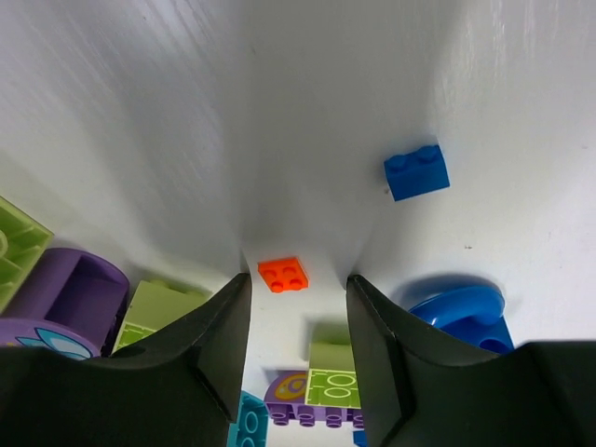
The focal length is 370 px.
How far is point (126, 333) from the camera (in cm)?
14.1
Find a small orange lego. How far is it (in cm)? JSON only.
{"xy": [284, 275], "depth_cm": 14.2}
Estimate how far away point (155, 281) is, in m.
0.154
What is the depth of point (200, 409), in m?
0.074
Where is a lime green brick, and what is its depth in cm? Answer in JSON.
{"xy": [25, 239], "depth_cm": 12.9}
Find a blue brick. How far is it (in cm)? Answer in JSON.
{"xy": [416, 172], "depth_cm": 9.9}
